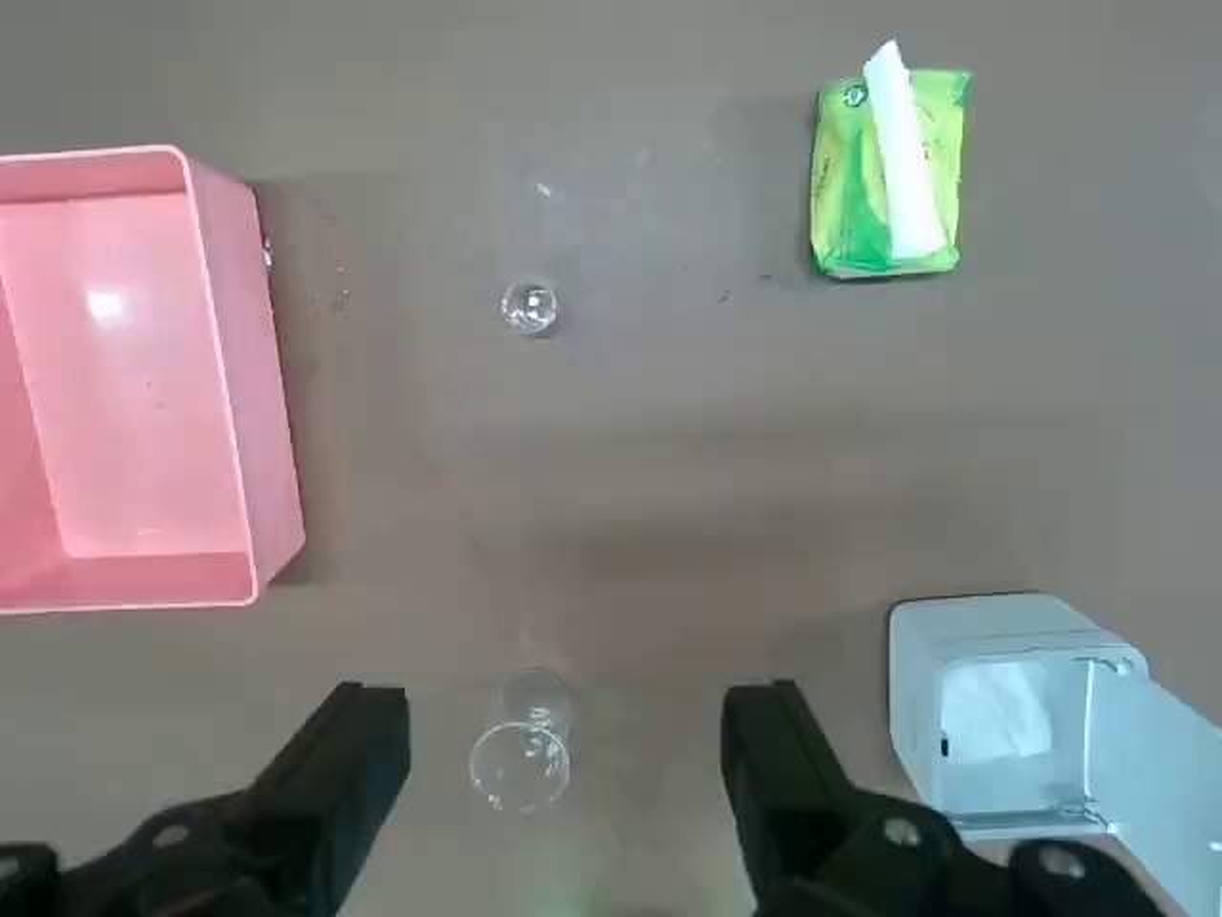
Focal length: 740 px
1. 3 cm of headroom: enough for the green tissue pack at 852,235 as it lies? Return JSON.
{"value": false}
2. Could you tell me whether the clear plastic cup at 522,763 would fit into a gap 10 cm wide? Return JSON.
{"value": true}
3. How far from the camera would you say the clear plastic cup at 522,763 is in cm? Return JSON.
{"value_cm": 67.7}
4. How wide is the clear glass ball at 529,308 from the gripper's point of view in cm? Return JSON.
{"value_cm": 4.3}
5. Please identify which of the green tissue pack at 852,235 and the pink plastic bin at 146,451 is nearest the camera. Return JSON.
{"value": "green tissue pack"}
